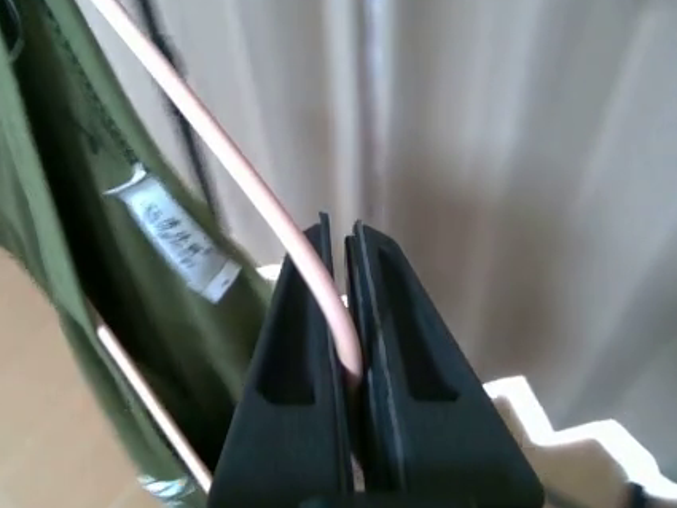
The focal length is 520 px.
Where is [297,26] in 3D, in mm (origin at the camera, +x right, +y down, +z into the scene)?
(-51, -282, 642)

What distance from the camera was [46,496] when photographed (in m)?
1.046

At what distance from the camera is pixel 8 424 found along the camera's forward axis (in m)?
1.145

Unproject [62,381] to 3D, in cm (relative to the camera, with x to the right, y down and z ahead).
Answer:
(-66.4, 30.8, 120.1)

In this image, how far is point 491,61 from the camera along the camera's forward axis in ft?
1.932

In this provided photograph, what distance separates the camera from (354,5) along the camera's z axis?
601 mm

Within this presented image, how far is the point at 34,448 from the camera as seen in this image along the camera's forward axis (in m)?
1.110

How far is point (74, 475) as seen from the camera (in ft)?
3.500

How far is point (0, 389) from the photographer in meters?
1.200

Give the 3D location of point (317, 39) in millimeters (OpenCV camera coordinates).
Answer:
(-26, -268, 647)

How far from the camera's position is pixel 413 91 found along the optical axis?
664 mm

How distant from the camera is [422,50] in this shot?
61.2 centimetres

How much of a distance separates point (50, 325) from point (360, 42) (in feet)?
3.680
